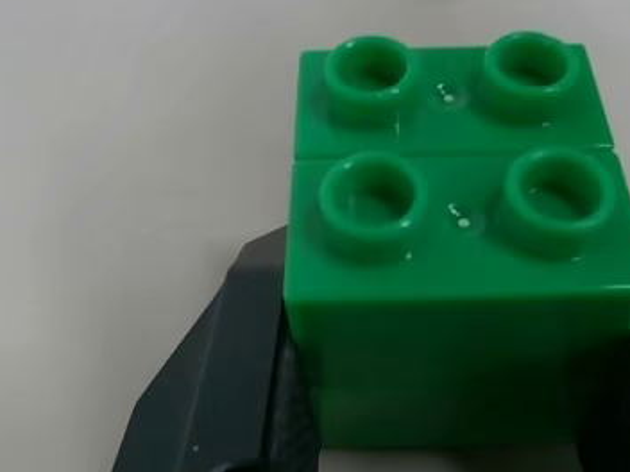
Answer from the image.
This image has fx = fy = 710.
For this image, determine the depth of point 620,390. Use centimetres. Just the number.
7.2
How far apart, point to point, are point 559,351 and point 244,252 (centimetres)? Just the number.
3.7
Using depth, how far is point 385,303 from point 299,313 (centimetres)? Just the number.
0.8
In the actual world, point 512,233 is how far from point 620,390 (centimetres)? Just the number.
2.2
How far back from the lens is point 548,320 (centimetres)? Just the number.
6.6
So how far away from us is point 244,252 in this picture (centimetres)? Just the number.
8.4
Tell me the distance from the viewpoint to point 559,351. Use centimetres. Just the number.
7.0
What distance separates point 512,233 from the camera (centimetres)? Just the number.
6.5
